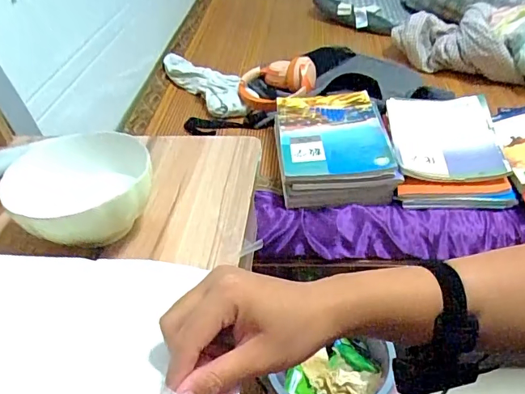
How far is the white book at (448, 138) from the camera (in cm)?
98.5
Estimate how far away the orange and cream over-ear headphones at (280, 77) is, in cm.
112.4
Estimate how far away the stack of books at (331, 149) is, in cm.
95.9
